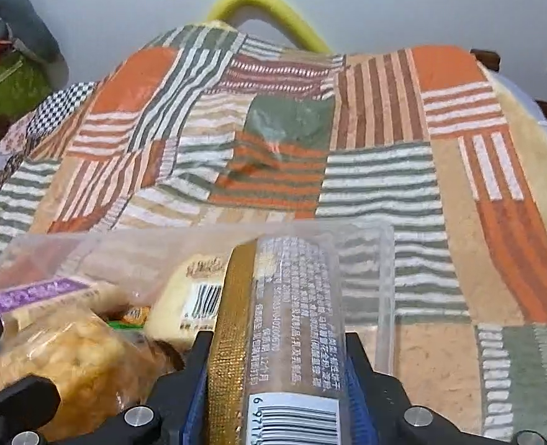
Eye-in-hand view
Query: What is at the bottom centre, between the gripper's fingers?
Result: A long packet with printed text
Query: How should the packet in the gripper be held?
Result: Grip it gently by its sides so the contents aren't crushed.
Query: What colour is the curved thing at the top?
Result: Yellow
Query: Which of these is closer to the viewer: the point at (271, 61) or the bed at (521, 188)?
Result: The bed at (521, 188).
